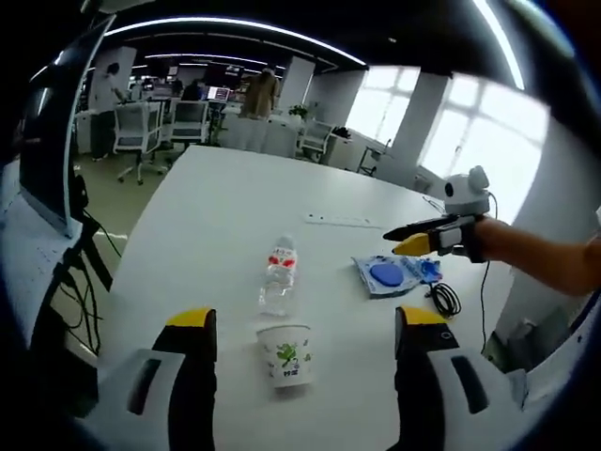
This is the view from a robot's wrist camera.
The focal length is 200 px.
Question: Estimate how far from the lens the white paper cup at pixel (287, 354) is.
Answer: About 0.197 meters.

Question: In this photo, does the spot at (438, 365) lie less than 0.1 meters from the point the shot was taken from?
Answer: yes

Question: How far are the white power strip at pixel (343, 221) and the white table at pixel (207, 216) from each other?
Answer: Just about 0.414 meters.

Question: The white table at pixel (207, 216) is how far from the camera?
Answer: About 0.444 meters.

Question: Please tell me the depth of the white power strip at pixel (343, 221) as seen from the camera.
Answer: About 0.639 meters from the camera.

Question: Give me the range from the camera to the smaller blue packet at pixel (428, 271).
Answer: 0.532 meters or so.

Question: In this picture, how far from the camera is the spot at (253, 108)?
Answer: Maybe 2.270 meters.

